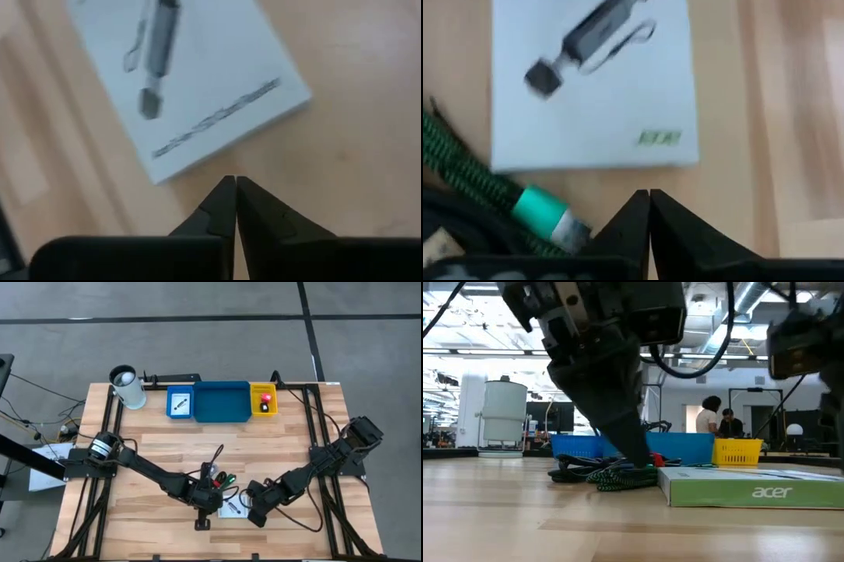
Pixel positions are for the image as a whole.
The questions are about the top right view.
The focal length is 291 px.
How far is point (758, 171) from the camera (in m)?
0.143
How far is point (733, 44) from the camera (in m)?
0.148
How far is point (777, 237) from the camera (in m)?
0.140
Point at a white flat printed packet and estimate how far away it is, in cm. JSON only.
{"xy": [592, 78], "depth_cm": 13.0}
